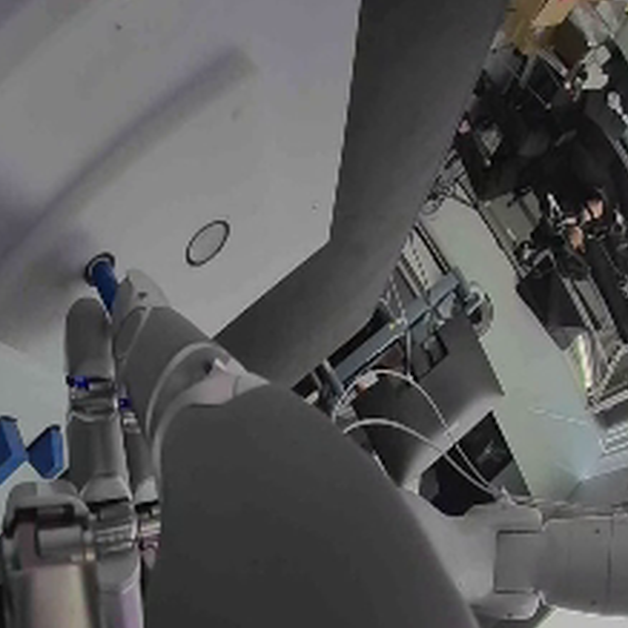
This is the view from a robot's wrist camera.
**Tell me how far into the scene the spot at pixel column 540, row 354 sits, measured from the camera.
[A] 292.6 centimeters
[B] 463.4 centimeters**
A

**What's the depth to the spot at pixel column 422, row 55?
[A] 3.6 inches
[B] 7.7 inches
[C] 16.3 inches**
B

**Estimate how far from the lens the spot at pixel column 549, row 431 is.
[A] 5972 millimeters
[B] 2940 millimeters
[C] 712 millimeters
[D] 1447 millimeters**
B

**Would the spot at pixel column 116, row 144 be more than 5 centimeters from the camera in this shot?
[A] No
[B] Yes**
B

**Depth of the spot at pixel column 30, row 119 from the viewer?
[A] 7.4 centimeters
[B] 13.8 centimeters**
A

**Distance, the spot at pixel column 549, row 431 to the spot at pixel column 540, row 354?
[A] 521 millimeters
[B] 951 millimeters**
A

